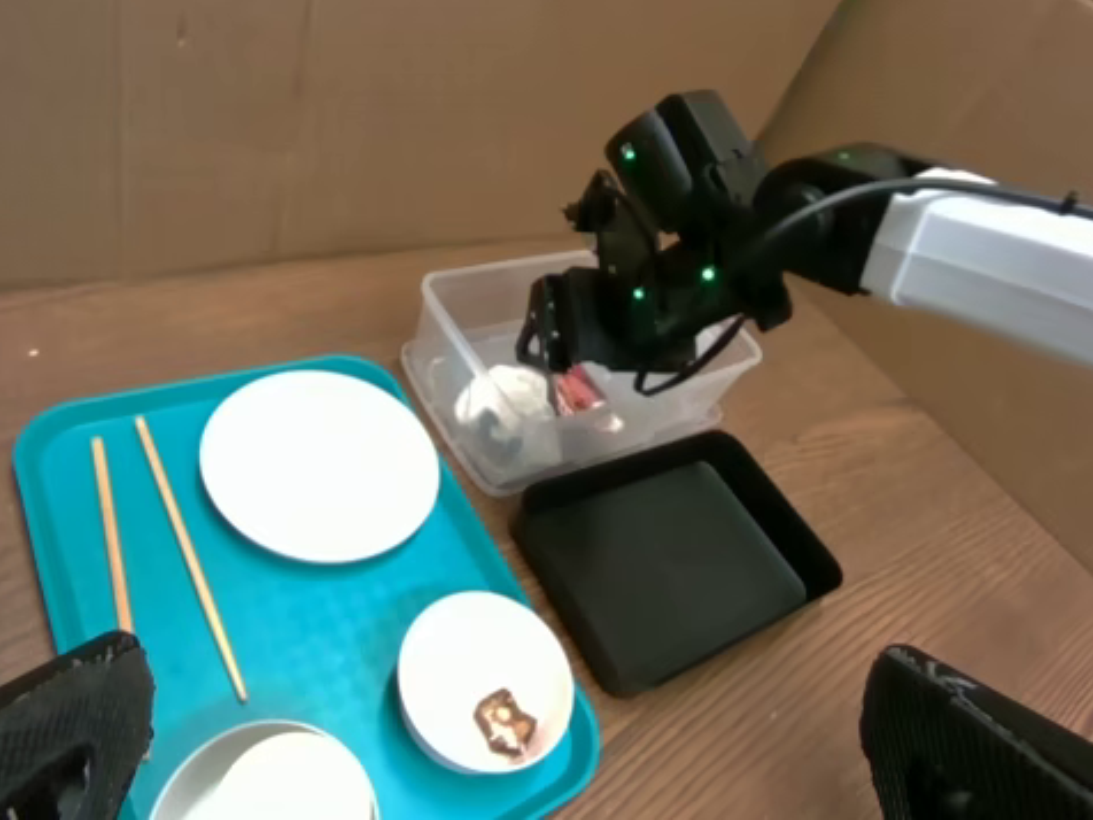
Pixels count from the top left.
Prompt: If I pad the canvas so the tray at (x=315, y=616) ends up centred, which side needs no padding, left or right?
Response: right

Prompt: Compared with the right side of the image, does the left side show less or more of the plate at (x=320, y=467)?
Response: more

